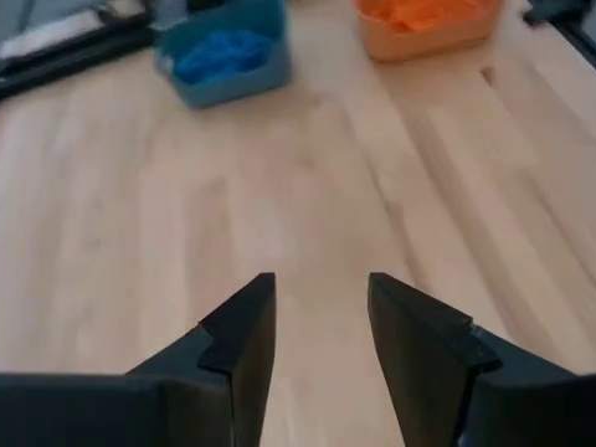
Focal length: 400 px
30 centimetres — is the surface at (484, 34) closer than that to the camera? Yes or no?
no
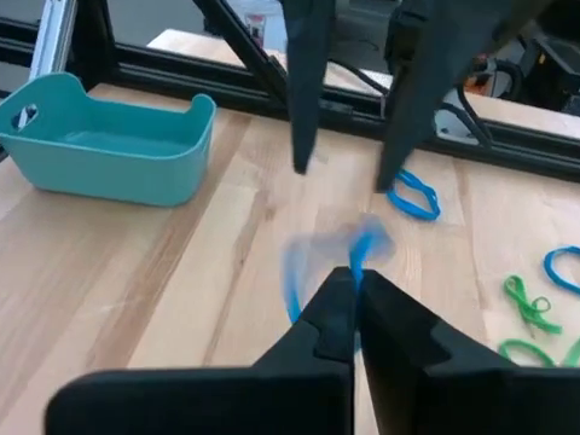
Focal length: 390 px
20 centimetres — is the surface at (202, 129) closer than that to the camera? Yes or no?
no
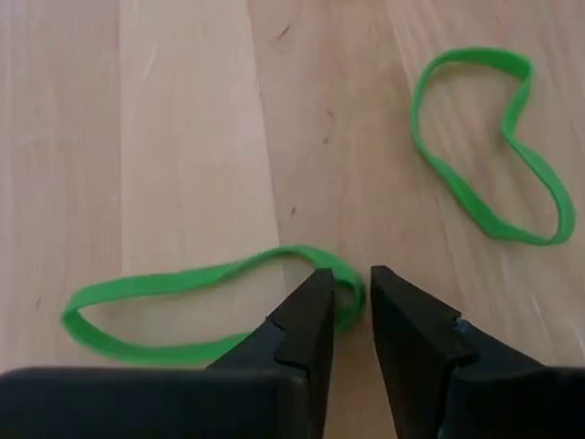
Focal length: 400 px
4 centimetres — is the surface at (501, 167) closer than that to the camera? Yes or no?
no
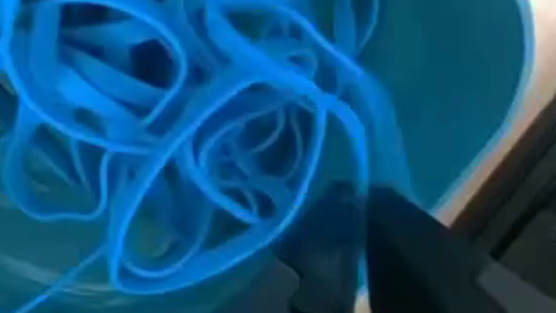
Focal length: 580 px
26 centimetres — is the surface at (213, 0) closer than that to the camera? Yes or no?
yes
